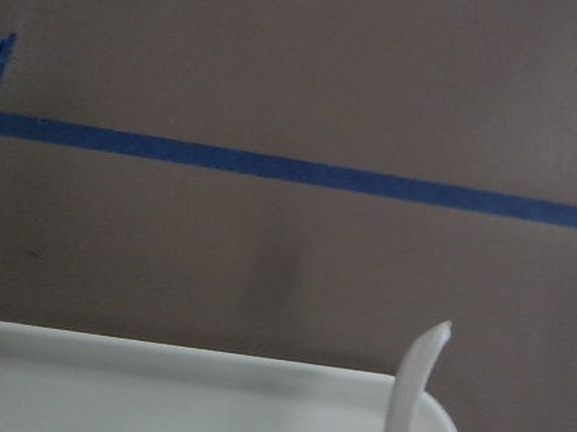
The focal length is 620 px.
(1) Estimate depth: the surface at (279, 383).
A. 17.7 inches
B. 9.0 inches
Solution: B.
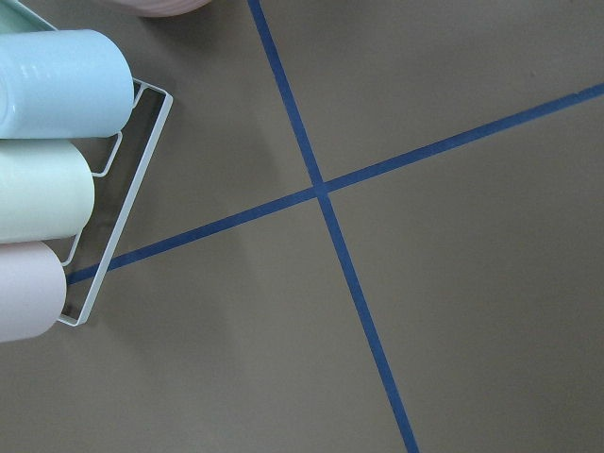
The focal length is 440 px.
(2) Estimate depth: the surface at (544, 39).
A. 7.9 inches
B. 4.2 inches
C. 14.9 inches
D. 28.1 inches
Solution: C.
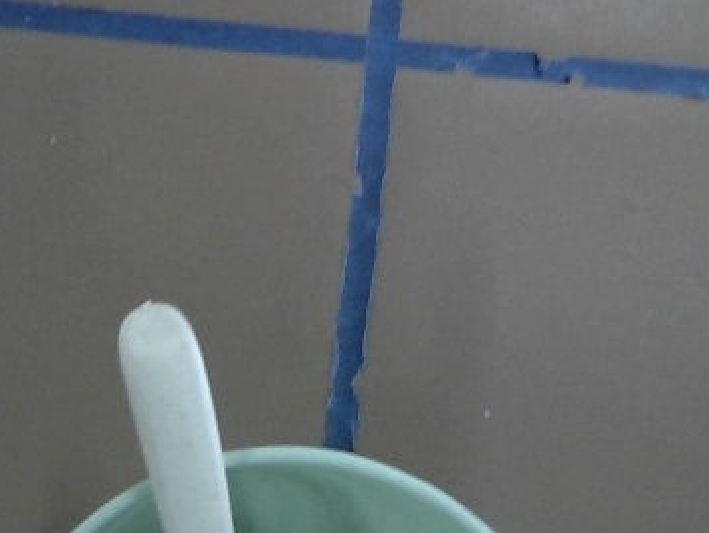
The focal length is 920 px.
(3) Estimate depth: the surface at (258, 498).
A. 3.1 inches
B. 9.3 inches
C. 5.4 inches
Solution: B.
